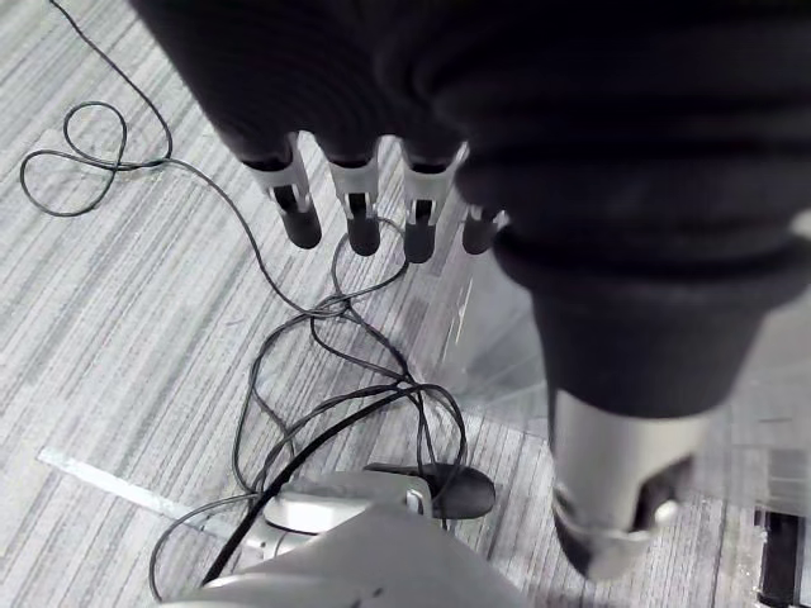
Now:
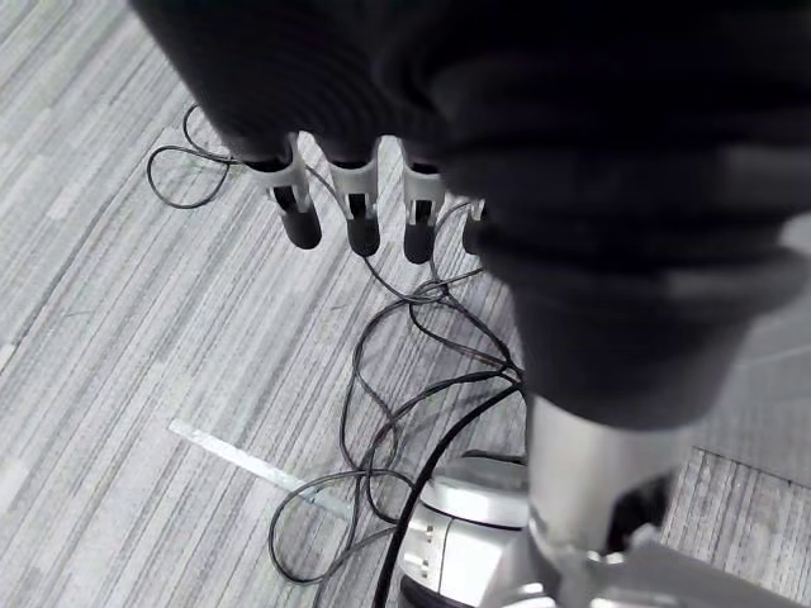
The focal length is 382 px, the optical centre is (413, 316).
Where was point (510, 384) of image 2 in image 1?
[406, 397]
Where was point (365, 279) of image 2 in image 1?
[265, 293]
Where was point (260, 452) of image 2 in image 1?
[143, 480]
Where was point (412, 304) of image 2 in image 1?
[314, 319]
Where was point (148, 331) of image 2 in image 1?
[16, 351]
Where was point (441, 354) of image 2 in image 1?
[343, 368]
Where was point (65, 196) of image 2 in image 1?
out of view
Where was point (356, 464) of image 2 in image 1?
[249, 486]
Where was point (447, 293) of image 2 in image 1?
[350, 307]
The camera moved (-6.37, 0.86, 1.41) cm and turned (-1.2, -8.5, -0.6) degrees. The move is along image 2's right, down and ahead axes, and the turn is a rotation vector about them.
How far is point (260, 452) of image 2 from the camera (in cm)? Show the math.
In image 1: (143, 480)
Lens distortion: small
With the camera's turn undone = (143, 480) rotated by (1.2, 8.5, 0.6) degrees = (221, 455)
Parallax in x = 221 - 260 = -39 px
Pixels from centre = 221 - 413 = -192 px
Depth = (focal length * move right - pixels from centre * move ahead) / parallax = (382 * (-6.37) - (-192) * 1.41) / (-39) = (-2433.34 - (-270.72)) / (-39) = -2162.62 / (-39) = 55.5 cm
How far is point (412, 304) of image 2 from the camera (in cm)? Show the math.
In image 1: (314, 319)
Lens distortion: small
With the camera's turn undone = (314, 319) rotated by (1.2, 8.5, 0.6) degrees = (373, 310)
Parallax in x = 373 - 412 = -39 px
Pixels from centre = 373 - 413 = -40 px
Depth = (focal length * move right - pixels from centre * move ahead) / parallax = (382 * (-6.37) - (-40) * 1.41) / (-39) = (-2433.34 - (-56.4)) / (-39) = -2376.94 / (-39) = 60.9 cm
